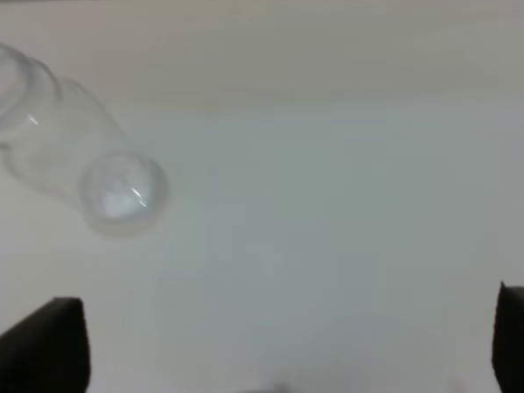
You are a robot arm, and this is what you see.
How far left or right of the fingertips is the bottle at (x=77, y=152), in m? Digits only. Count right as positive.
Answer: -0.150
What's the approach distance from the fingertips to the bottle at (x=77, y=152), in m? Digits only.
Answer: 0.305
